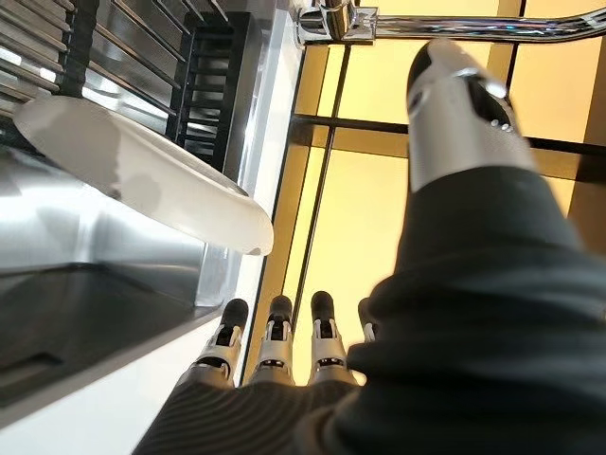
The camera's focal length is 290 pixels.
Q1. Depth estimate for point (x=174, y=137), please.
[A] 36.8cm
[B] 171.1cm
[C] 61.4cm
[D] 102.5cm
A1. [A] 36.8cm

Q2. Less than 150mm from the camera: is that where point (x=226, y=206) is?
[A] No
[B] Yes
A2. [A] No

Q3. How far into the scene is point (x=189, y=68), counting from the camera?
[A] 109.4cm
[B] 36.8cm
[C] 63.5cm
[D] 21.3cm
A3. [B] 36.8cm

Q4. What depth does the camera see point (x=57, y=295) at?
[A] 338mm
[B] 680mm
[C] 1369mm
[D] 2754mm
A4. [A] 338mm

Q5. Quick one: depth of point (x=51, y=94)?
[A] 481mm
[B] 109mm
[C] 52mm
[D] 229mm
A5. [D] 229mm

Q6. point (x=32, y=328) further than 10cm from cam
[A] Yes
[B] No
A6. [A] Yes

